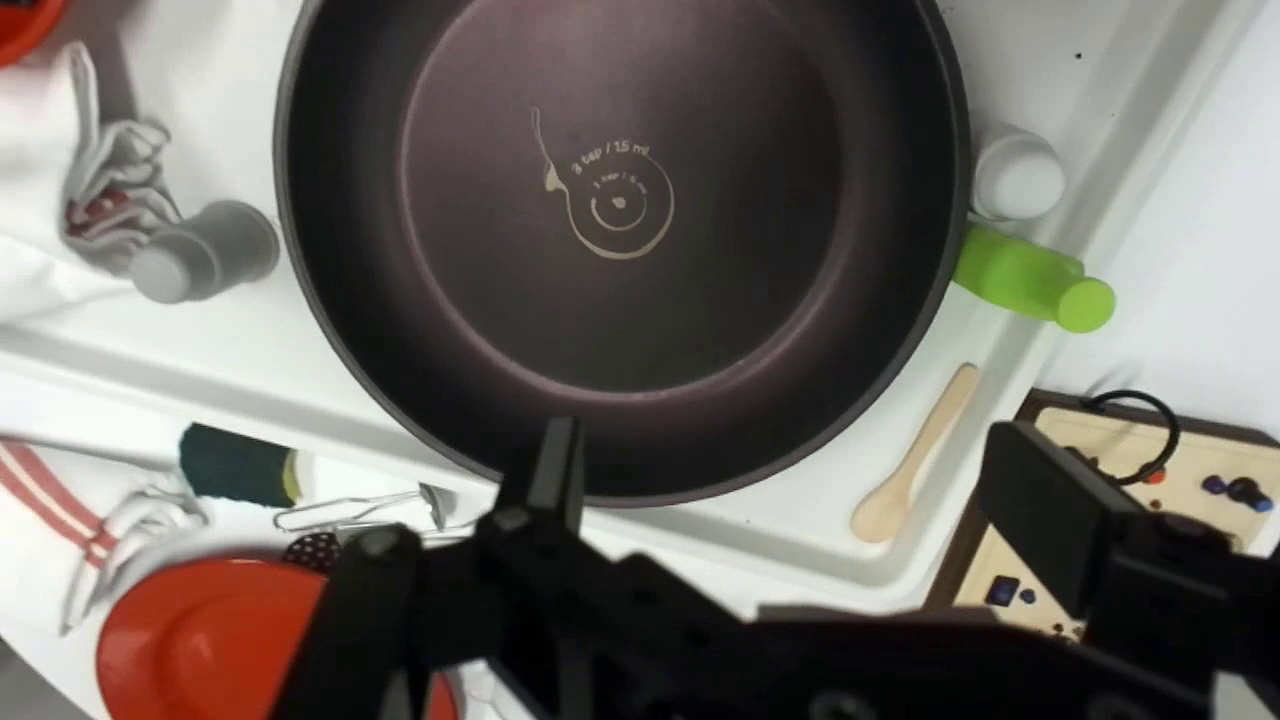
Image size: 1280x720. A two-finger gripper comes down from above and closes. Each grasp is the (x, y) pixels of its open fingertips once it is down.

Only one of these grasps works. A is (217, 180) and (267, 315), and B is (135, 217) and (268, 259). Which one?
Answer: B

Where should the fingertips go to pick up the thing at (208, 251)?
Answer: [[168, 201], [239, 306]]

